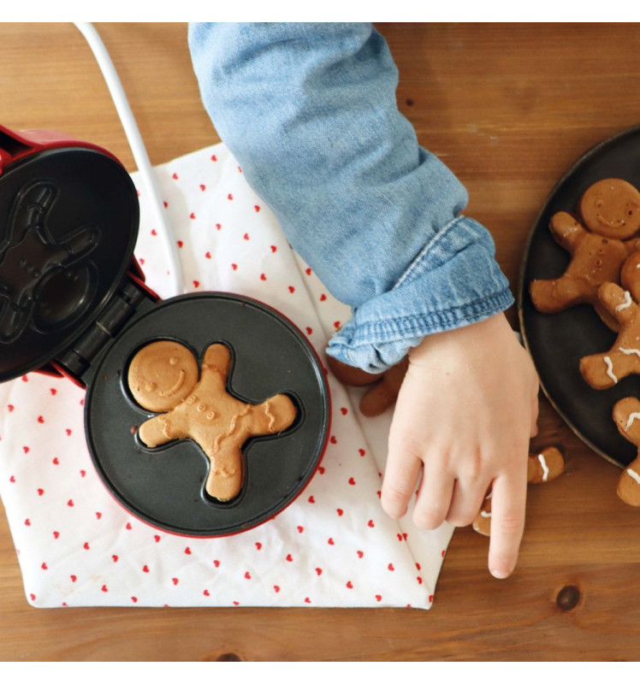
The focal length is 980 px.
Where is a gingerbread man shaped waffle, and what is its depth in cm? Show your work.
Pixel: (201, 409)
Edges: (136, 354), (242, 443)
Span in the image = sqrt((242 - 136)**2 + (443 - 354)**2) = 138 px
Actual span ~ 6.6 cm
Distance = focal length * actual span / span in the image = 980 * 6.6 / 138 = 46.9 cm
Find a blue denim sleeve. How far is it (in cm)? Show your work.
Pixel: (348, 179)
Edges: (243, 26), (451, 328)
Span in the image = sqrt((451 - 243)**2 + (328 - 26)**2) = 367 px
Actual span ~ 16.8 cm
Distance = focal length * actual span / span in the image = 980 * 16.8 / 367 = 44.9 cm
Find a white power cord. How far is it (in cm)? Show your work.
Pixel: (134, 148)
Edges: (85, 22), (183, 289)
Span in the image = sqrt((183 - 85)**2 + (289 - 22)**2) = 284 px
Actual span ~ 14.7 cm
Distance = focal length * actual span / span in the image = 980 * 14.7 / 284 = 50.7 cm
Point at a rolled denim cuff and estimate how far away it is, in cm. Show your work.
Pixel: (428, 298)
Edges: (339, 360), (494, 249)
Span in the image = sqrt((494 - 339)**2 + (360 - 249)**2) = 191 px
Actual span ~ 8.6 cm
Distance = focal length * actual span / span in the image = 980 * 8.6 / 191 = 44.1 cm
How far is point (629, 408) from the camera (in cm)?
48.2
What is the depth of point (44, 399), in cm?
50.7
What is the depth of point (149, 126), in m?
0.52
